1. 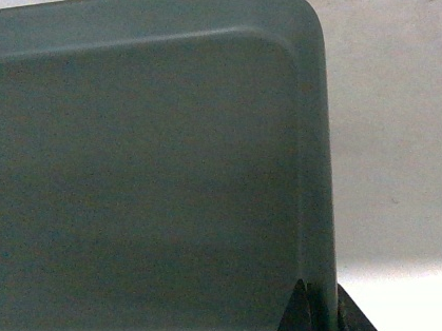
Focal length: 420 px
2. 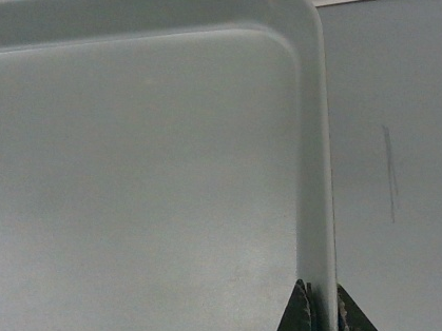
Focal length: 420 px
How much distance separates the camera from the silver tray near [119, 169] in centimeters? 13.5
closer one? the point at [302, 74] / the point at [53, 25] point at [302, 74]
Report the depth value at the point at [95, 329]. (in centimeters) 10.8
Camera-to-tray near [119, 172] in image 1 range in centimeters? 13.9
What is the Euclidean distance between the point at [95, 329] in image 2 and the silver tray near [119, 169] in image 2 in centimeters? 4.8
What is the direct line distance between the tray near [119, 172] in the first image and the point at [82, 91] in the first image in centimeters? 4.3
